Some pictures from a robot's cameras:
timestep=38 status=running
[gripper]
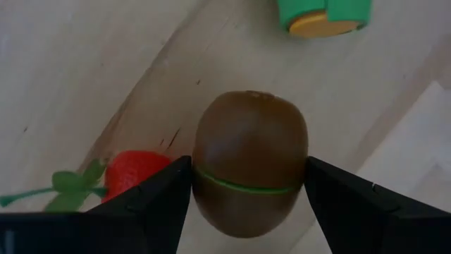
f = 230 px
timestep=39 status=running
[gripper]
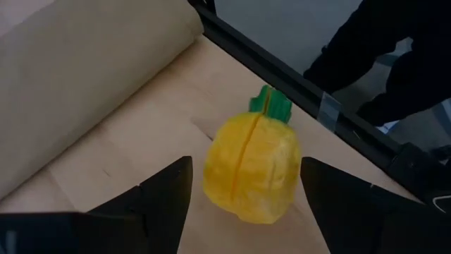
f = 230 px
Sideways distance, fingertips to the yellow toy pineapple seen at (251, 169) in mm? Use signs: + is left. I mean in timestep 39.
-1

